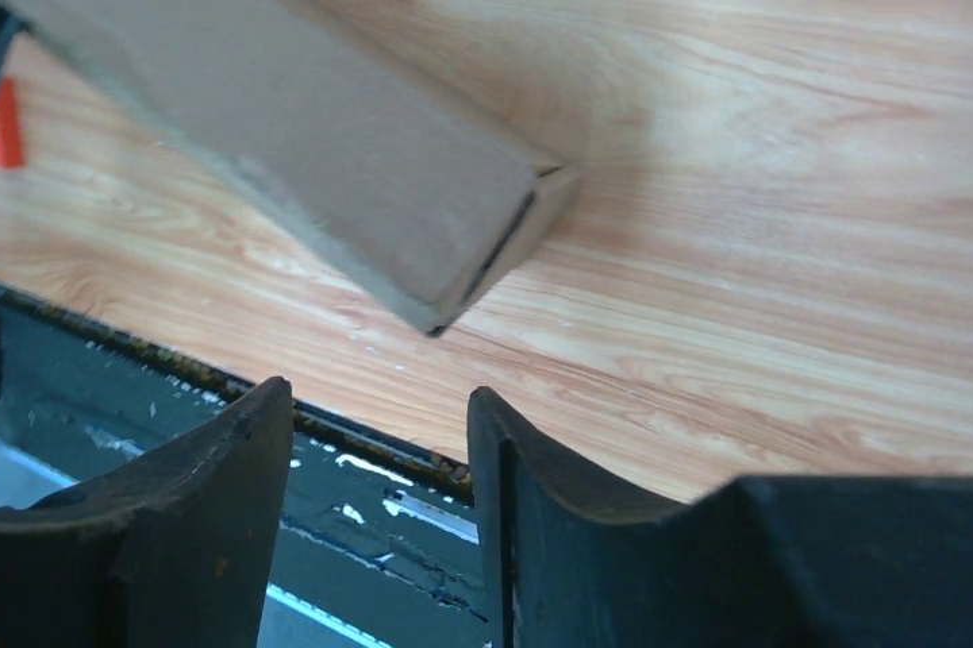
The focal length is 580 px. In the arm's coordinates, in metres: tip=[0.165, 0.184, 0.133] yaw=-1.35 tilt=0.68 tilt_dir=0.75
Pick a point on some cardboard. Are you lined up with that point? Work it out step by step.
Cardboard: at (396, 176)
Spot straight below the gripper: (494, 285)
Error right in the image ≈ -0.002 m
Error up in the image ≈ 0.053 m
Image right, in the arm's axes = (cos(yaw), sin(yaw)) = (cos(-1.35), sin(-1.35)) = (0.219, -0.976)
Image up, in the arm's axes = (-sin(yaw), cos(yaw)) = (0.976, 0.219)
Move = error right × image right + error up × image up = -0.002 × (0.219, -0.976) + 0.053 × (0.976, 0.219) = (0.051, 0.014) m
Goal = tip + move = (0.165, 0.184) + (0.051, 0.014) = (0.216, 0.198) m
Distance to move = √(0.051² + 0.014²) = 0.053 m
Lined up (within 0.02 m)? 0.053 ≥ 0.02, so no
